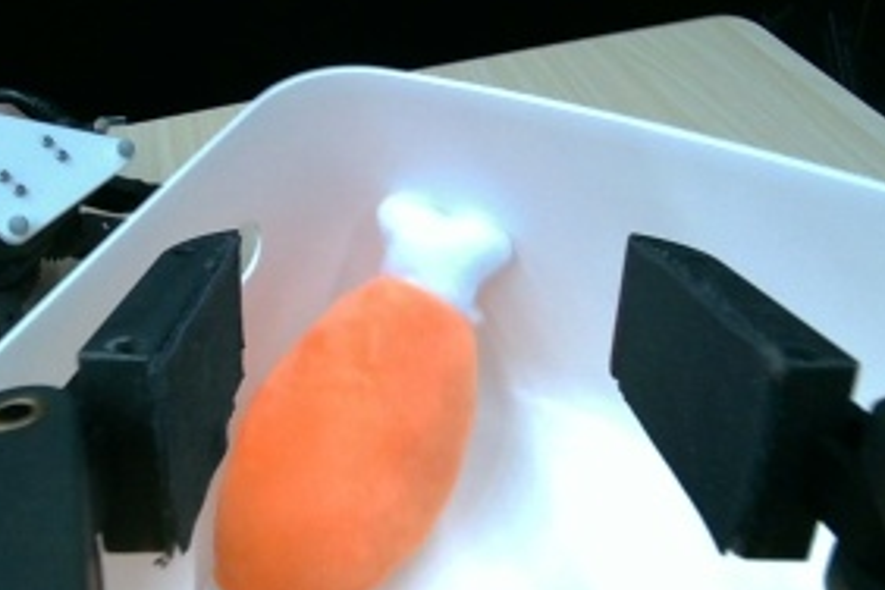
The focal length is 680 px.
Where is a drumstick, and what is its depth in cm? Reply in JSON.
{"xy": [359, 431], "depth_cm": 22.6}
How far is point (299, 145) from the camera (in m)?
0.250
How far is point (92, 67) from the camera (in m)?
0.891
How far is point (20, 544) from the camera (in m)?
0.049
